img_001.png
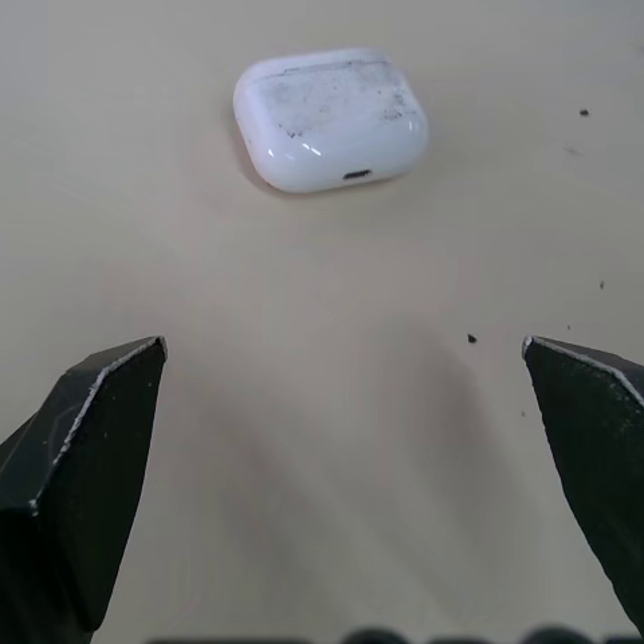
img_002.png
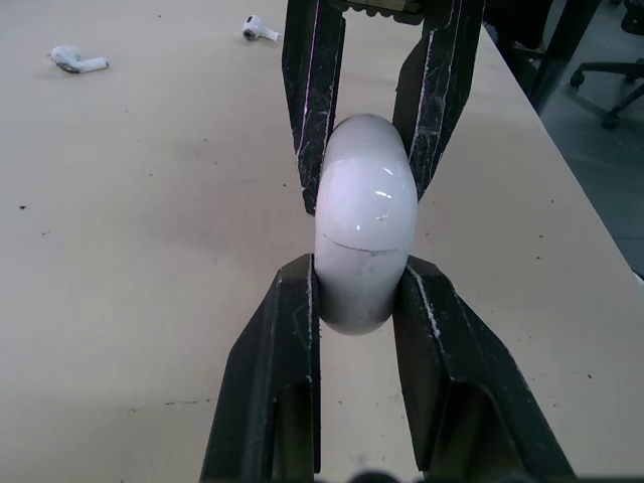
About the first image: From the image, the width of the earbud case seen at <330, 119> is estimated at 1.9 in.
